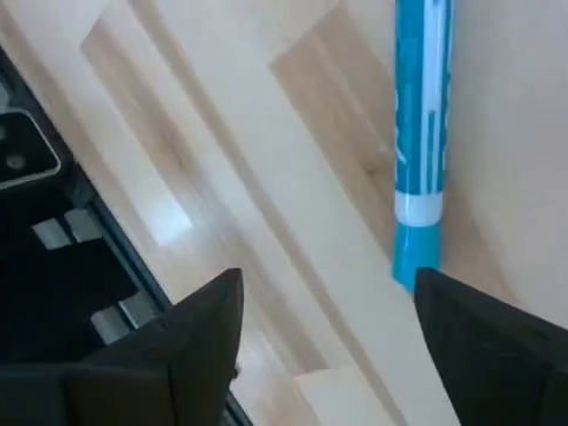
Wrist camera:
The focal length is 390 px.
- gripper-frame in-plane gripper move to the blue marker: Right: 3.1 cm / up: 2.4 cm
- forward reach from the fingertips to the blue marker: 3.0 cm
